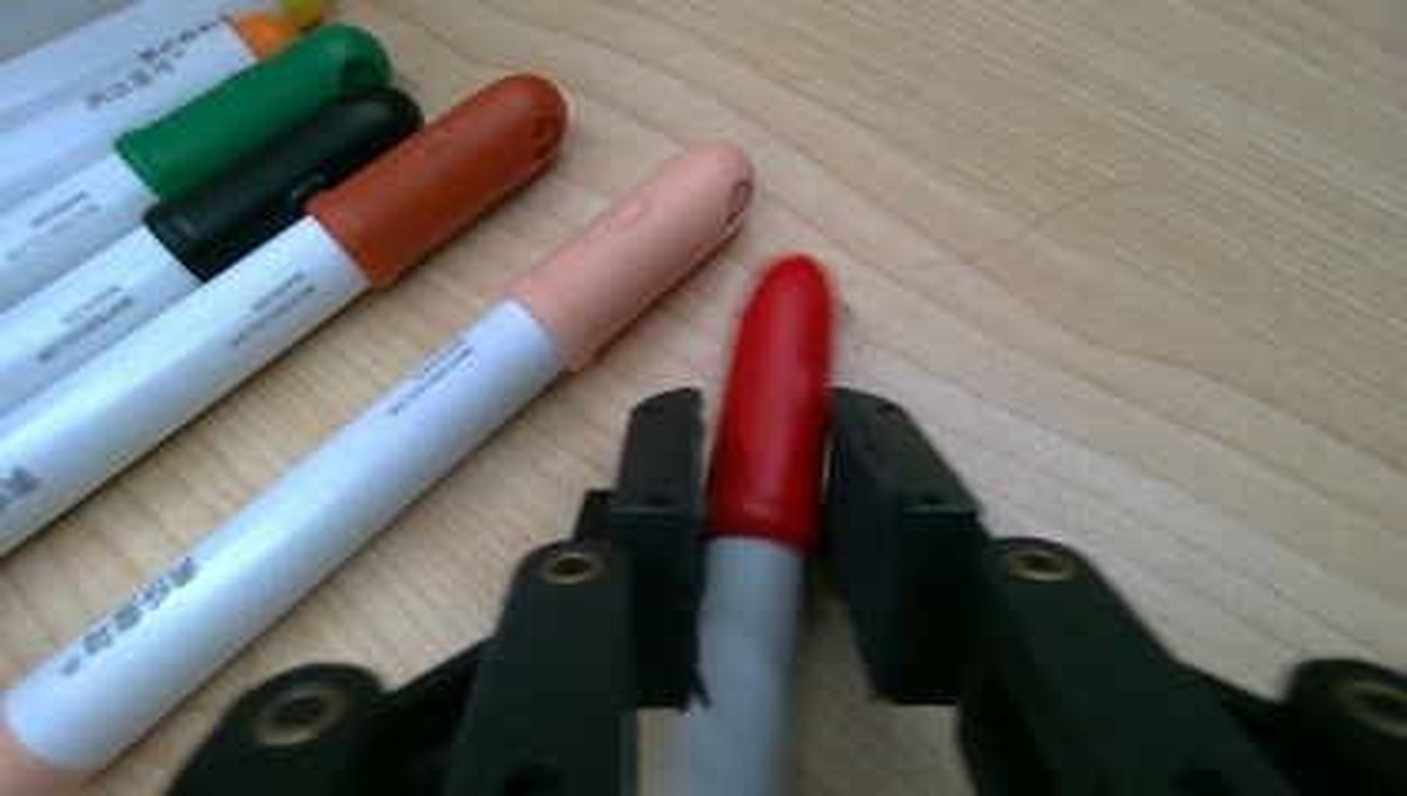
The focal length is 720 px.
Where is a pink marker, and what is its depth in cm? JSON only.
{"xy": [144, 655], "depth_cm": 9.4}
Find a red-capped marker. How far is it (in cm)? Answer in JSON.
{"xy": [764, 475], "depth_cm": 8.5}
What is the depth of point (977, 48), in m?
0.151
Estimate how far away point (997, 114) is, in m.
0.144
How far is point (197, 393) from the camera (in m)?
0.109
